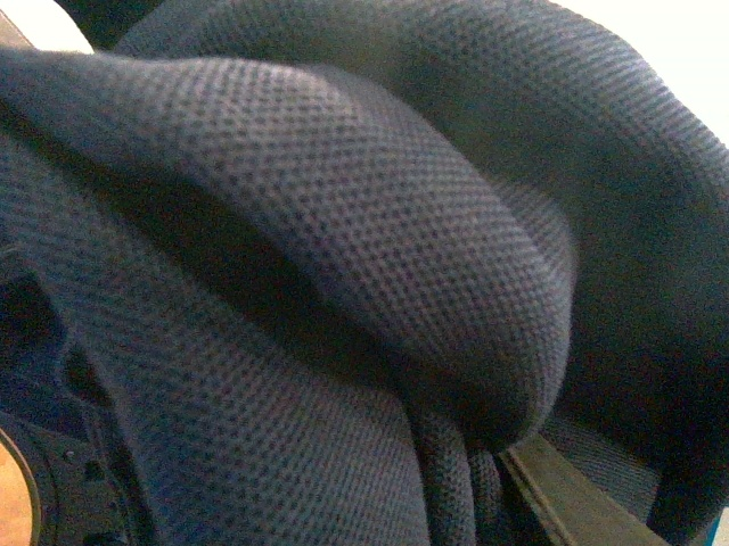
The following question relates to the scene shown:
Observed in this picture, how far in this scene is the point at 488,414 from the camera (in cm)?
6.7

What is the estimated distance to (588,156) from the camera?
0.202 feet

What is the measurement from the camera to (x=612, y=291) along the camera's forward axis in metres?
0.074

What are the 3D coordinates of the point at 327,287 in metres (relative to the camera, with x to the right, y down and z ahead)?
(-0.004, 0.001, 0.054)

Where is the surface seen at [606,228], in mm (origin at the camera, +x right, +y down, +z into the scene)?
(36, -8, 68)

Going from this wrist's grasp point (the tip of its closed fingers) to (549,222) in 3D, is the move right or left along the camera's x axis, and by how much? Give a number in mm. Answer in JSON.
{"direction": "right", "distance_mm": 18}

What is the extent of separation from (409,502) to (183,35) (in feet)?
0.238

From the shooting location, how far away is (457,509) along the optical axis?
6.8 cm

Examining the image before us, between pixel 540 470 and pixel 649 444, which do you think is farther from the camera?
pixel 649 444

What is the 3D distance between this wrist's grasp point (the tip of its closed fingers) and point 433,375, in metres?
0.038

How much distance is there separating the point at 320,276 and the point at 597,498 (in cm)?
4.9

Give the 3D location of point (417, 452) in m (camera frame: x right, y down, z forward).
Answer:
(0.008, 0.026, 0.068)

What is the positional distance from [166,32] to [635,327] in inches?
3.49

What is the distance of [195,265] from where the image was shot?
5.6cm

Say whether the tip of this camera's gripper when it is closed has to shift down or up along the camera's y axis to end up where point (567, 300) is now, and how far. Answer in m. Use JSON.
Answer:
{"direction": "up", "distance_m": 0.019}

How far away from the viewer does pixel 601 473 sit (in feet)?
0.287

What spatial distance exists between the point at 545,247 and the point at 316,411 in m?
0.038

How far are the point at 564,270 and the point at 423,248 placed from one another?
0.023m

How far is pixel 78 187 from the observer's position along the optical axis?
5.3cm

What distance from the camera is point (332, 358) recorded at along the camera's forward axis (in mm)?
61

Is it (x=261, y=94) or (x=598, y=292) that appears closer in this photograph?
(x=261, y=94)

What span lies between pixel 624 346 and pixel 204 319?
0.071 m

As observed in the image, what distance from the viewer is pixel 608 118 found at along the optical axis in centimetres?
5.8

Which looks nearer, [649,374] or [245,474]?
[245,474]

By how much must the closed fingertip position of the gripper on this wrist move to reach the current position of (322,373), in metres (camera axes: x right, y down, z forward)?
(-0.013, -0.010, -0.039)
